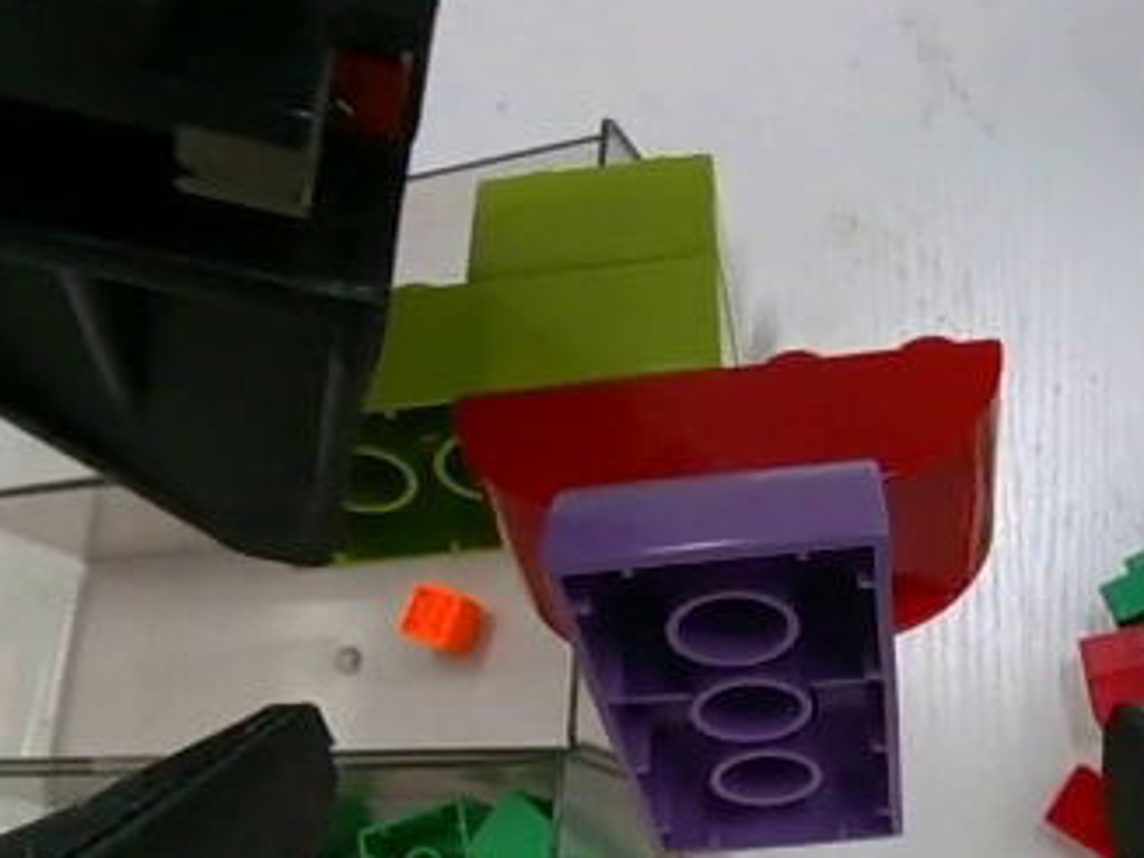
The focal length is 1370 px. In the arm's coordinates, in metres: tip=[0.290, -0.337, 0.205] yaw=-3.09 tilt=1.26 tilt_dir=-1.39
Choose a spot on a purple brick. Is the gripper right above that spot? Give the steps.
Purple brick: at (729, 646)
Spot straight below the gripper: (759, 764)
Offset right in the picture ~ 0.005 m (as if seen from straight overhead; perspective puts the point's pixel left of the landing spot)
Offset up in the picture ~ 0.008 m
Picture right, in the arm's axes = (cos(yaw), sin(yaw)) = (cos(-3.09), sin(-3.09)) = (-0.999, -0.052)
Picture up, in the arm's axes = (-sin(yaw), cos(yaw)) = (0.052, -0.999)
Move = offset right * picture right + offset up * picture up = 0.005 * (-0.999, -0.052) + 0.008 * (0.052, -0.999) = (-0.005, -0.008) m
New position = tip + move = (0.290, -0.337) + (-0.005, -0.008) = (0.285, -0.345) m
Distance to move = sqrt((-0.005)**2 + (-0.008)**2) = 0.009 m
Lined up (within 0.02 m)? 0.009 < 0.02, so yes
